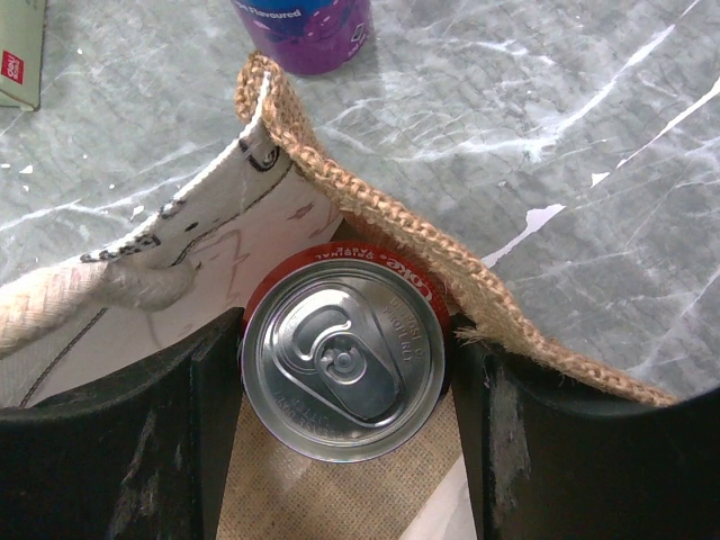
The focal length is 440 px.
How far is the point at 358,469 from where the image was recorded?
227 millimetres

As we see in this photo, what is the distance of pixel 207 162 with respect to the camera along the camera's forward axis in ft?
0.785

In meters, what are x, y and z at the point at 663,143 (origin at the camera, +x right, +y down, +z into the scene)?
(0.155, -0.065, 0.230)

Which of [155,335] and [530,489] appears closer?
[530,489]

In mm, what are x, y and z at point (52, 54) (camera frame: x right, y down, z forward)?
(-177, -119, 245)

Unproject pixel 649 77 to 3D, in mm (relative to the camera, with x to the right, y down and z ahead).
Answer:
(149, -100, 231)

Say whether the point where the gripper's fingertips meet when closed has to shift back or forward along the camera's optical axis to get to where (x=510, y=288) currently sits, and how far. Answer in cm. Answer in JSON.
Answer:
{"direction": "forward", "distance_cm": 8.1}

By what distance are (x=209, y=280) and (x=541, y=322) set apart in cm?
17.2

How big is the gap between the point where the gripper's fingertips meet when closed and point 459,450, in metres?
0.118

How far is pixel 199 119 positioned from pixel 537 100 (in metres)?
0.182

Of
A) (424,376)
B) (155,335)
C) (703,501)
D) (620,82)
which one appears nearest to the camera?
(703,501)

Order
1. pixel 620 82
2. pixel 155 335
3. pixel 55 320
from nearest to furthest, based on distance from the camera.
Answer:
1. pixel 55 320
2. pixel 155 335
3. pixel 620 82

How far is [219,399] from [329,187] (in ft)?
0.190

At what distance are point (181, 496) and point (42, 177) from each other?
236mm

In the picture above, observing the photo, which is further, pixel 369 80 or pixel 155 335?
pixel 369 80

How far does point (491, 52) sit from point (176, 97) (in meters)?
0.173

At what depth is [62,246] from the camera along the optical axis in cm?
24.0

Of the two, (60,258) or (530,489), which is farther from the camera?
(60,258)

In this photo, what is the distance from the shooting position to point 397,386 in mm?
115

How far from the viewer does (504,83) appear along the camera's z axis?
9.21 inches

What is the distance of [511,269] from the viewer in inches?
9.07

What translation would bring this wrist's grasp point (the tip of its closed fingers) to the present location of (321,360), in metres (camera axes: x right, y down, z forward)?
(-0.009, 0.007, -0.036)

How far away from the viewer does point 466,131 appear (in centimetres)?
23.4

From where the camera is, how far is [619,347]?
227 millimetres

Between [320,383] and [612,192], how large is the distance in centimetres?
19.4

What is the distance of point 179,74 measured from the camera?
0.241 metres

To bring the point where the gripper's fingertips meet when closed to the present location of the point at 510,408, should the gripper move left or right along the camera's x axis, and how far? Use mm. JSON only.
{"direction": "right", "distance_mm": 31}
